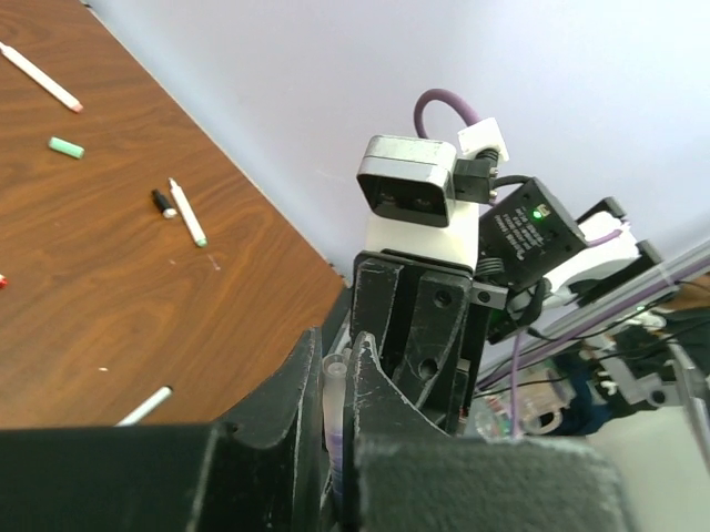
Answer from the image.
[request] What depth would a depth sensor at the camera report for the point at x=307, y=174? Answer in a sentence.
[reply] The picture puts the point at x=307, y=174 at a depth of 0.796 m.
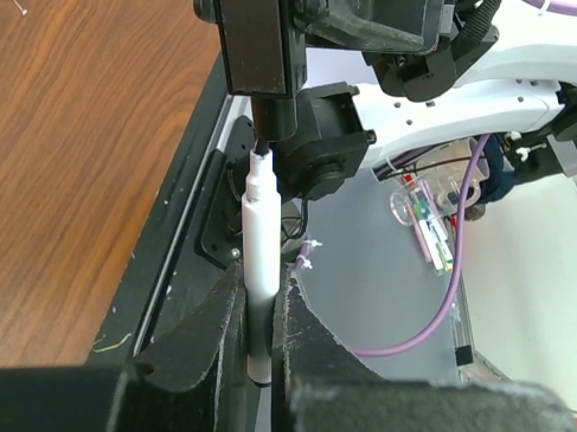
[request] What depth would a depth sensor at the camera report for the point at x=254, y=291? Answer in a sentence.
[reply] The picture puts the point at x=254, y=291 at a depth of 0.119 m.
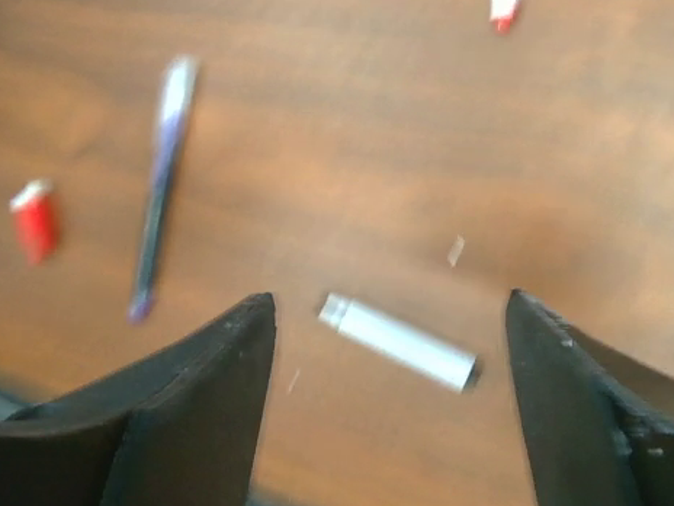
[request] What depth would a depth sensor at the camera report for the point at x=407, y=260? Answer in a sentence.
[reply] The picture puts the point at x=407, y=260 at a depth of 0.275 m.
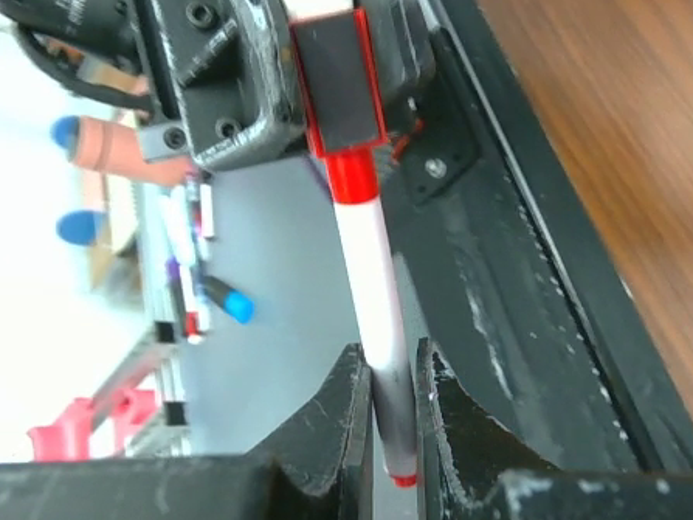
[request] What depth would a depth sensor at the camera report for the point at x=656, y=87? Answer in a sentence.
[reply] The picture puts the point at x=656, y=87 at a depth of 0.339 m.
